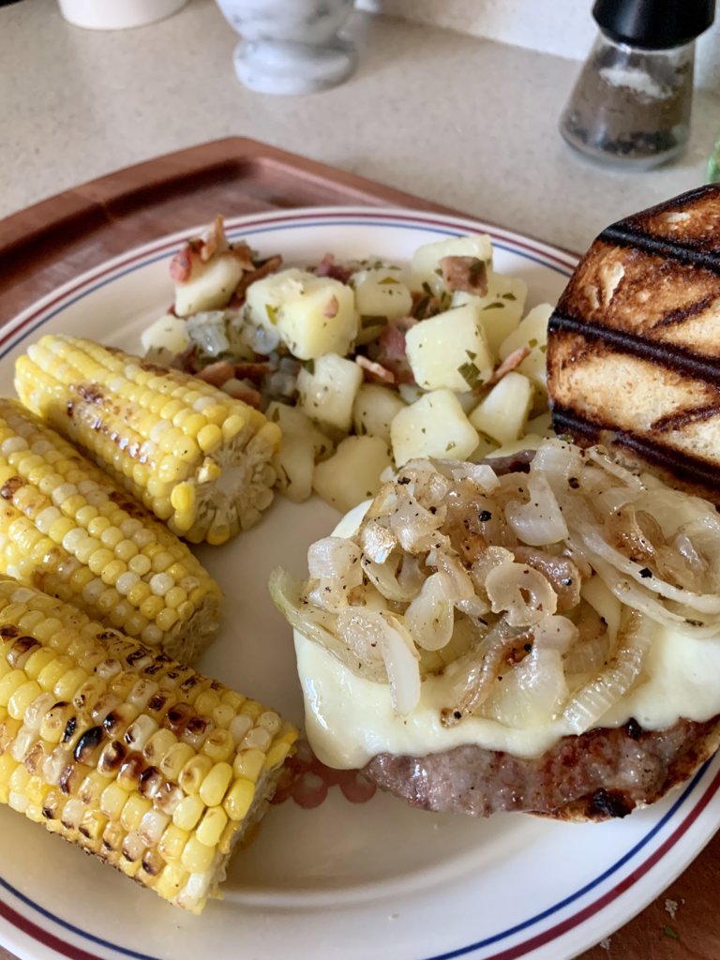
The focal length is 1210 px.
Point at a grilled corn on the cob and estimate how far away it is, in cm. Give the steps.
Pixel: (157, 434)
Endpoints: (27, 353), (269, 503)
Span in the image = √((269 − 27)² + (503 − 353)²) = 285 px
True span ≈ 9.0 cm
Distance from the camera = focal length × true span / span in the image = 1210 × 9.0 / 285 = 38.2 cm
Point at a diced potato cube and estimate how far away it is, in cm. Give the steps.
Pixel: (306, 312)
Endpoints: (248, 287), (356, 334)
Span in the image = √((356 − 248)² + (334 − 287)²) = 118 px
True span ≈ 4.0 cm
Distance from the camera = focal length × true span / span in the image = 1210 × 4.0 / 118 = 41.0 cm
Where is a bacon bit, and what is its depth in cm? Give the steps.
Pixel: (208, 251)
Endpoints: (170, 263), (246, 243)
Span in the image = √((246 − 170)² + (263 − 243)²) = 79 px
True span ≈ 2.8 cm
Distance from the camera = focal length × true span / span in the image = 1210 × 2.8 / 79 = 42.9 cm
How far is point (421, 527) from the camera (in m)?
0.321
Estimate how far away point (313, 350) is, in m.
0.408
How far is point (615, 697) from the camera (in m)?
0.311
